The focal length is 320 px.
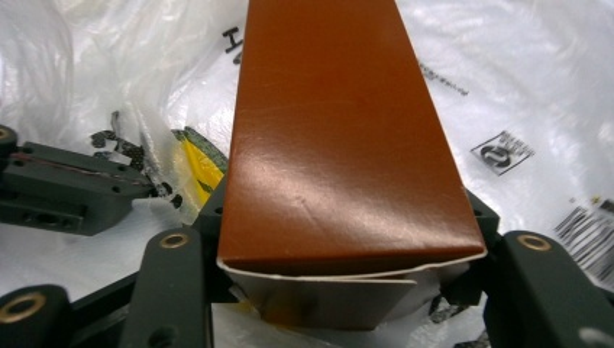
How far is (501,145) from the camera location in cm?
13.1

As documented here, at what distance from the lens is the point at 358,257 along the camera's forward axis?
0.060 m

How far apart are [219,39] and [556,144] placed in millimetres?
174

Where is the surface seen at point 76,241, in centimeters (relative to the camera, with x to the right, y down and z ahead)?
(-9.1, 2.7, 12.4)

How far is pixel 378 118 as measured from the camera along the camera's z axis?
3.03 inches

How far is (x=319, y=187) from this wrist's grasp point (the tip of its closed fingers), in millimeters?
46

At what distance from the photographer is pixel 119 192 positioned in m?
0.107

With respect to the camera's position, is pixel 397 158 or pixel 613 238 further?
pixel 613 238

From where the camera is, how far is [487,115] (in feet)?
0.463

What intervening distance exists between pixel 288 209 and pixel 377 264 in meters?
0.020

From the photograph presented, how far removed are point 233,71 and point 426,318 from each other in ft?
0.473

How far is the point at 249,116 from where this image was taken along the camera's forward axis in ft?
0.258

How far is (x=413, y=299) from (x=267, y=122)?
0.055m

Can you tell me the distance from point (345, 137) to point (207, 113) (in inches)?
3.96

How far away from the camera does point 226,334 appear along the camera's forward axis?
3.77 inches

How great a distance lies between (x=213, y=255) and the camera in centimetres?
7.1

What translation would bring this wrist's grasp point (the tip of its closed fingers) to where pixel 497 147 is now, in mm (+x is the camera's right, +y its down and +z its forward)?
(71, -18, 18)

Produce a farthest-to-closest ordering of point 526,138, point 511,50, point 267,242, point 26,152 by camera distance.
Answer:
point 511,50
point 526,138
point 26,152
point 267,242

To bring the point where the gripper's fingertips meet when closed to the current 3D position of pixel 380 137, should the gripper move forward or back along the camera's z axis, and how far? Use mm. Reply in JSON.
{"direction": "back", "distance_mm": 38}

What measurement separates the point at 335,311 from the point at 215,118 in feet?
0.361

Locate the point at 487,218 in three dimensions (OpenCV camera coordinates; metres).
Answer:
(0.041, 0.010, 0.072)

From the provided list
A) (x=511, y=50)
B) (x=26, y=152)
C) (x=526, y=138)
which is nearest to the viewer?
(x=26, y=152)

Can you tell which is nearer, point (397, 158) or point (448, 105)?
point (397, 158)

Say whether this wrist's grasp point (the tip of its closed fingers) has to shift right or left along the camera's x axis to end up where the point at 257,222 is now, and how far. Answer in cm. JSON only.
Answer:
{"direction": "left", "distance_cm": 1.9}

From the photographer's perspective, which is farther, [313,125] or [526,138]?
[526,138]

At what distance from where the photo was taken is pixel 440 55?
0.166 m

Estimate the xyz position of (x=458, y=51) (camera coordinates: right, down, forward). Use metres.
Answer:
(0.081, -0.065, 0.167)
